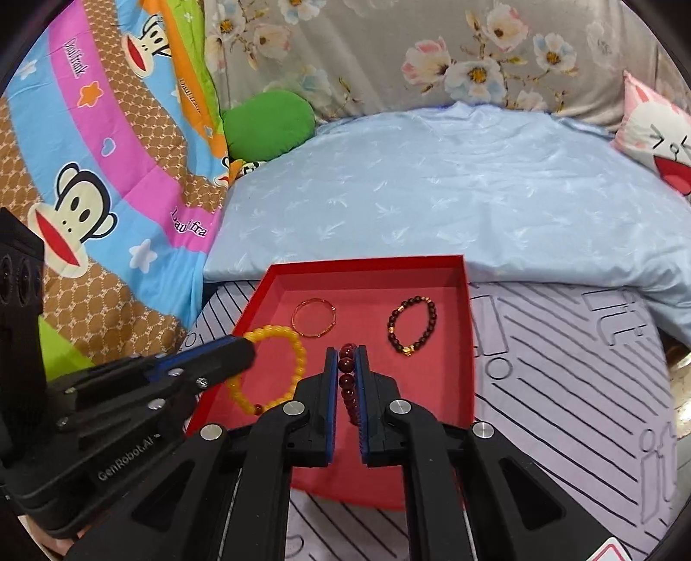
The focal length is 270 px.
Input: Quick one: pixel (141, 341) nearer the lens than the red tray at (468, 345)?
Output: No.
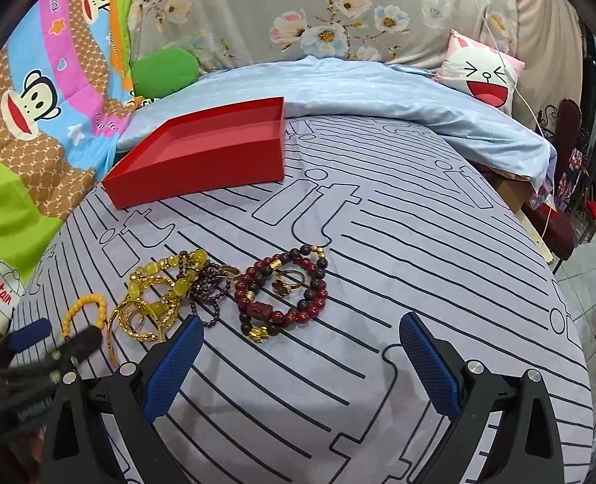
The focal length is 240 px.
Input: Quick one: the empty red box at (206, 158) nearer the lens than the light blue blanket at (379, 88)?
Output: Yes.
